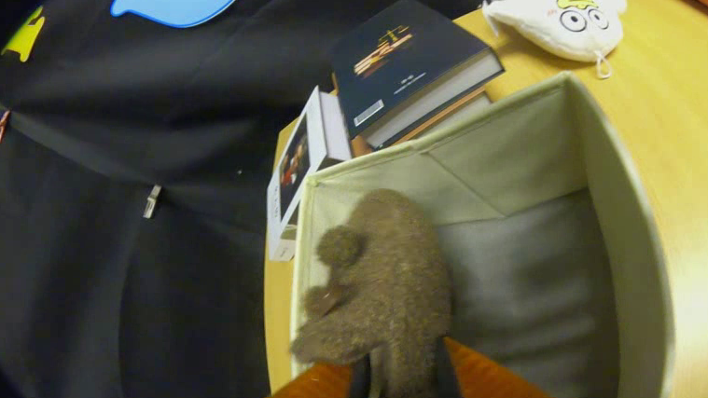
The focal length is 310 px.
| the white plush toy at [557, 15] depth from viewpoint | 22.1 cm. |
| the point at [556, 93] observed depth | 12.4 cm. |
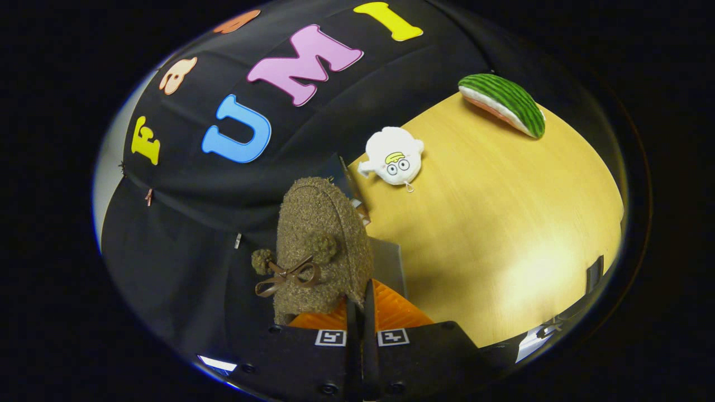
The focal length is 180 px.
| the point at [408, 116] depth from viewpoint | 69.8 cm. |
| the point at [468, 291] observed depth | 29.0 cm. |
